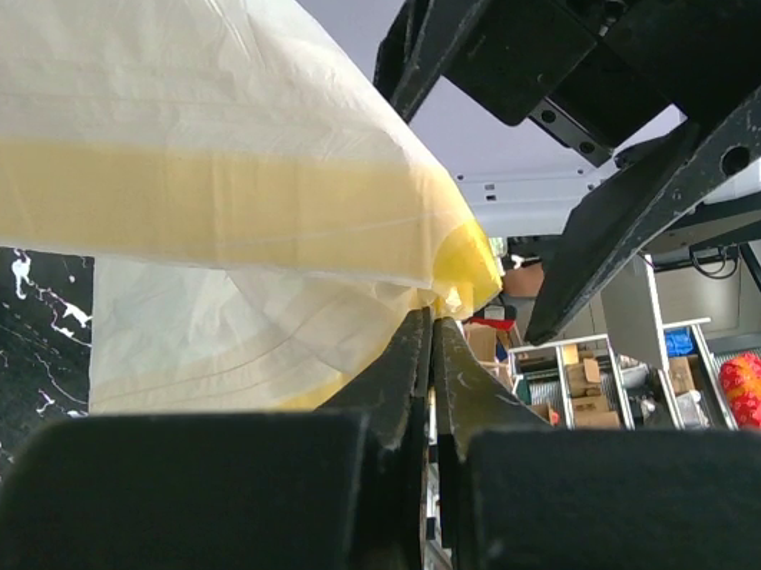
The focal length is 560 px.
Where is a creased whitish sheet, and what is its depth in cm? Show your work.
Location: (184, 133)
Edge pixels: (18, 244), (333, 42)
Size in pixels = √((333 - 18)² + (244 - 42)²) = 374 px
True size ≈ 8.6 cm
Depth = focal length × true size / size in pixels = 560 × 8.6 / 374 = 12.9 cm
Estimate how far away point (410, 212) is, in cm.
13.1
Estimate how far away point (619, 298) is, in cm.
110.0
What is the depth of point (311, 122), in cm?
12.7
